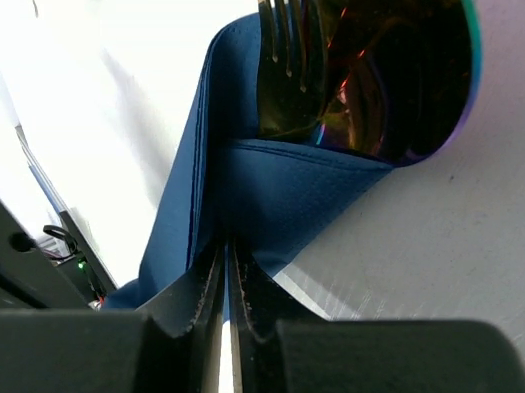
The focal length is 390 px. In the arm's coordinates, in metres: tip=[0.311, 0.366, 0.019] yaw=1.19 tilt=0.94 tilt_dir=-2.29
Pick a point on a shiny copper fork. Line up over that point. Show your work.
Shiny copper fork: pixel (283, 46)
Spot straight below the gripper: (262, 226)
Offset right in the picture ≈ 0.012 m
Offset up in the picture ≈ 0.074 m
Picture right, in the arm's axes = (cos(yaw), sin(yaw)) = (cos(1.19), sin(1.19)) = (0.372, 0.928)
Picture up, in the arm's axes = (-sin(yaw), cos(yaw)) = (-0.928, 0.372)
Move = offset right · picture right + offset up · picture up = 0.012 · (0.372, 0.928) + 0.074 · (-0.928, 0.372) = (-0.064, 0.039) m
Goal = tip + move = (0.311, 0.366) + (-0.064, 0.039) = (0.247, 0.405) m
Length of the move = √((-0.064)² + 0.039²) = 0.075 m
Lined up before the move (within 0.02 m)? 0.075 ≥ 0.02, so no
